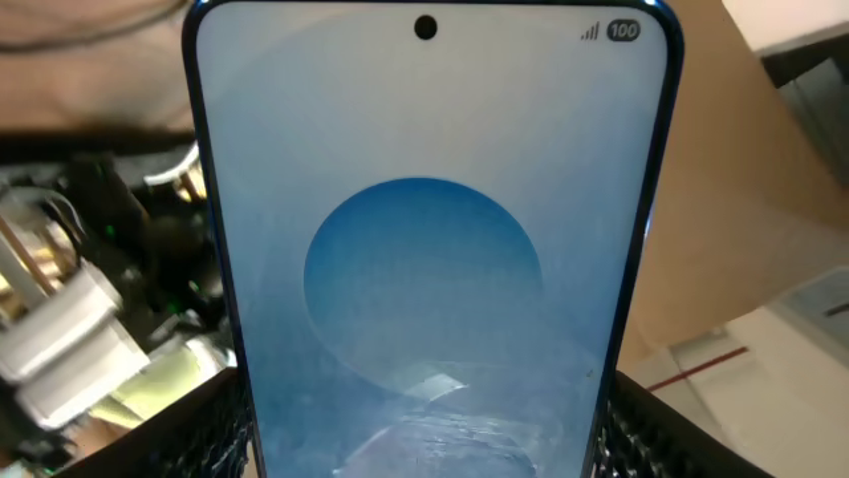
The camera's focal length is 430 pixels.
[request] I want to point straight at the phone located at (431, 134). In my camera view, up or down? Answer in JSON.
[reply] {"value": "up"}
